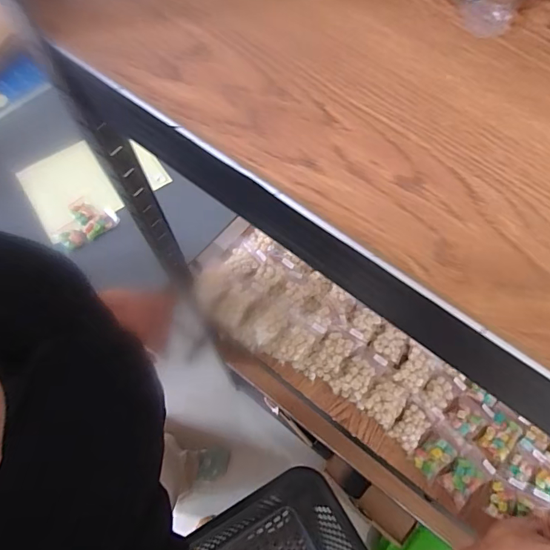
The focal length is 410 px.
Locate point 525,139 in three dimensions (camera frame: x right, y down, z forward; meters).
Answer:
(0.114, -0.062, 0.188)

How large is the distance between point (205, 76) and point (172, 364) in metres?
1.26

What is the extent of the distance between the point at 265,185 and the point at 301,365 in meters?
0.43

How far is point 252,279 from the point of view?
60.2 centimetres

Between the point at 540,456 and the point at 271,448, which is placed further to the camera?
the point at 271,448

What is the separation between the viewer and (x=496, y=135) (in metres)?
0.19

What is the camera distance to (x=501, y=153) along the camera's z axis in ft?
0.61

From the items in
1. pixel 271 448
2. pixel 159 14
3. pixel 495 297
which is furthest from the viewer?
pixel 271 448

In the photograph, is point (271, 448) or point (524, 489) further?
point (271, 448)

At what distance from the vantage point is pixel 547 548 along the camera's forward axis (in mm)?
429

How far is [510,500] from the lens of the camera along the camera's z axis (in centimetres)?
51.1

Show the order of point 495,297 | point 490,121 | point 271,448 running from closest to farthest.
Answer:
point 495,297 → point 490,121 → point 271,448

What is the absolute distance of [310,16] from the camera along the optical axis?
220mm

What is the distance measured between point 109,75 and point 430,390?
528 mm

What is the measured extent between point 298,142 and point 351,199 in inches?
1.48

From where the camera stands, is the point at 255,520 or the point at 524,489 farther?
the point at 255,520

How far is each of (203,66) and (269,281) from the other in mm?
413

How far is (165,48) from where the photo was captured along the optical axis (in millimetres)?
210

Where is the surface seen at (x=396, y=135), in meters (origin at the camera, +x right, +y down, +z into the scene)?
(0.056, -0.064, 0.189)

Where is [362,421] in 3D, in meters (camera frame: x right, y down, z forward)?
(0.119, 0.198, 0.557)

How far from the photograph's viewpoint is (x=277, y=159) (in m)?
0.18

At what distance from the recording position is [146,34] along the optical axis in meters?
0.21

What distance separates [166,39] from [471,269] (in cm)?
18.7
